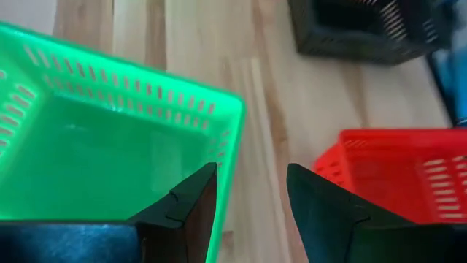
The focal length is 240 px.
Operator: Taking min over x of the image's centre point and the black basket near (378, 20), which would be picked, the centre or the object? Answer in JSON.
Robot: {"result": "the centre"}
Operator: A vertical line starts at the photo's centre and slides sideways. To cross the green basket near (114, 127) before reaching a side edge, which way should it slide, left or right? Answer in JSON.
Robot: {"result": "left"}
